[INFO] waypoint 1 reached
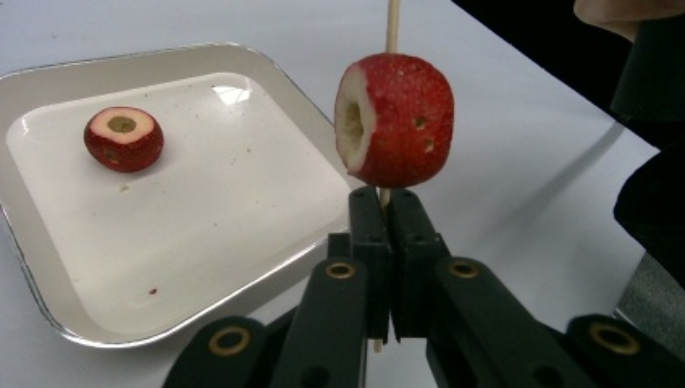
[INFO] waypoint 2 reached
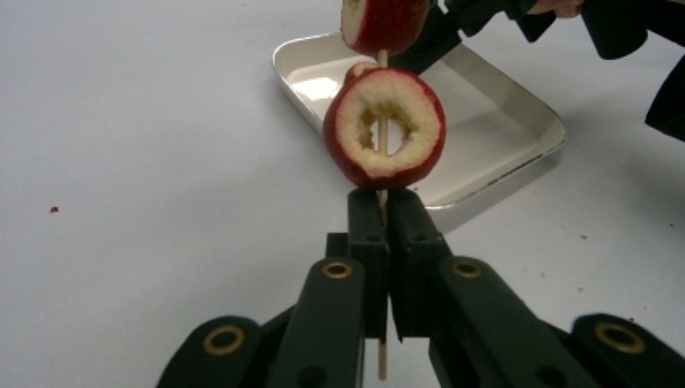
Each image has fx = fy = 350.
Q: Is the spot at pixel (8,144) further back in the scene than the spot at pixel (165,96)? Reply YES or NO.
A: NO
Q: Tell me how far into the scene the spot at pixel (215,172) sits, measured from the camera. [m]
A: 0.174
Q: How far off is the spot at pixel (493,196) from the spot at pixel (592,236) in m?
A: 0.056
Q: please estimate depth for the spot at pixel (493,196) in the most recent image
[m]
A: 0.196
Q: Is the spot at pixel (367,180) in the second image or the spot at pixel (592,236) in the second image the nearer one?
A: spot at pixel (367,180) in the second image
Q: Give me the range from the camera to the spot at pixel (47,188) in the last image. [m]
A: 0.153
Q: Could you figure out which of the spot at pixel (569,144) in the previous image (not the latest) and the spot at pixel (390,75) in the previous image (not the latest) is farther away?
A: spot at pixel (569,144) in the previous image (not the latest)
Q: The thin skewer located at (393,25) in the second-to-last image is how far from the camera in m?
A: 0.090
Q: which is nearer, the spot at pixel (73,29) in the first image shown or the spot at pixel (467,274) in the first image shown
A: spot at pixel (467,274) in the first image shown
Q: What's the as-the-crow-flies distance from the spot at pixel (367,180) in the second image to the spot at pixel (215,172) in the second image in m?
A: 0.109
